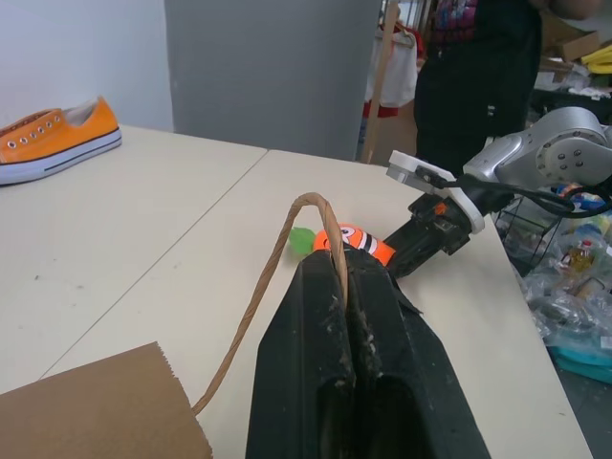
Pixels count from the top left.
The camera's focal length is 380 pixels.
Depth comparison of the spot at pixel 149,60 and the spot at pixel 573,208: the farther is the spot at pixel 149,60.
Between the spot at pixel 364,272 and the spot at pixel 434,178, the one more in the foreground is the spot at pixel 364,272.
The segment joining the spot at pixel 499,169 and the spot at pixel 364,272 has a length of 0.33 m.
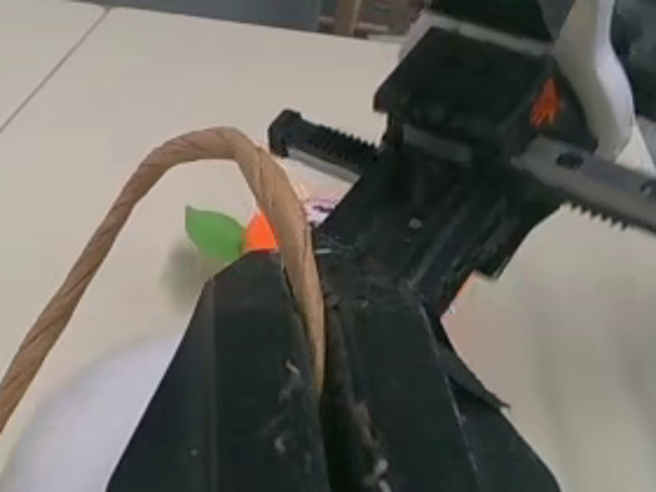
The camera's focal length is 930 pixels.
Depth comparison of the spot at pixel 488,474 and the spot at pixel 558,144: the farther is the spot at pixel 558,144.
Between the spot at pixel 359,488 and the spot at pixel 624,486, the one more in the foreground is the spot at pixel 359,488.
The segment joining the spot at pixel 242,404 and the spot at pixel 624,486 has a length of 0.31 m.
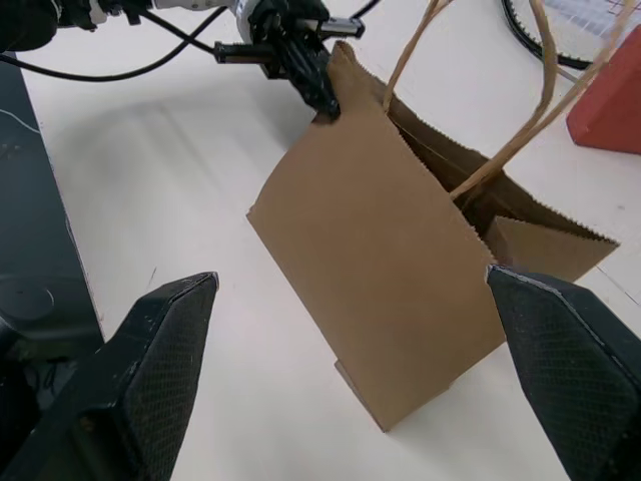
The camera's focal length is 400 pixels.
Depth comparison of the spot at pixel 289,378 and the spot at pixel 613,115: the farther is the spot at pixel 613,115.
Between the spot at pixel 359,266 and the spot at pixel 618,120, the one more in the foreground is the spot at pixel 359,266.
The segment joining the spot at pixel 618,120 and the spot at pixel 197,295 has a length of 0.52 m.
